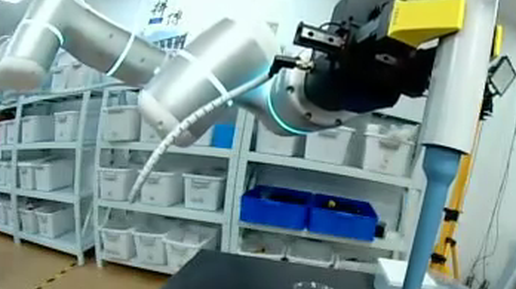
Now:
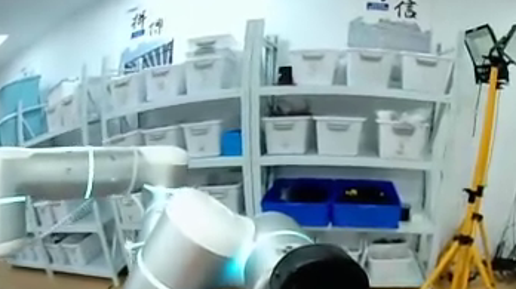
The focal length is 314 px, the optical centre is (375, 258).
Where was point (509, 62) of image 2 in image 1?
[494, 94]
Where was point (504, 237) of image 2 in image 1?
[474, 271]
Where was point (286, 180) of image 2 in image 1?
[267, 187]
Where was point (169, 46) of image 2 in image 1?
[182, 39]
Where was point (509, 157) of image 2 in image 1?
[485, 191]
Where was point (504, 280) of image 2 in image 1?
out of view
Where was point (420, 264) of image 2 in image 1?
hidden
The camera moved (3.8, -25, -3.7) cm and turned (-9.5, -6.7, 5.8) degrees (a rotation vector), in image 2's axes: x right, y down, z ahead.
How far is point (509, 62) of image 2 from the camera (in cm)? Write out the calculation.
Match in image 1: (494, 94)
Lens distortion: too large to triangulate
Estimated depth: about 139.7 cm
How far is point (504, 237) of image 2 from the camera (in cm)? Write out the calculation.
Match in image 1: (474, 271)
Lens distortion: too large to triangulate
Estimated depth: about 265.7 cm
